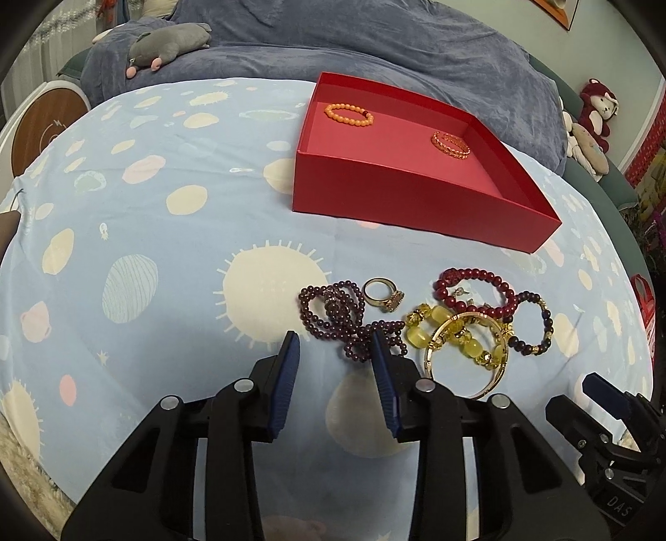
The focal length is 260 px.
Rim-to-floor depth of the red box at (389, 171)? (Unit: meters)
about 0.048 m
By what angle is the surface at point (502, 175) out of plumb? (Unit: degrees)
about 0 degrees
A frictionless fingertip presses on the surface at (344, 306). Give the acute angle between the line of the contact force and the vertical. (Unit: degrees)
about 11 degrees
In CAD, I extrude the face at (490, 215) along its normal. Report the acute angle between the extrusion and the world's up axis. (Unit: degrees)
about 89 degrees
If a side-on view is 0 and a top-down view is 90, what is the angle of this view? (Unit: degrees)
about 55 degrees
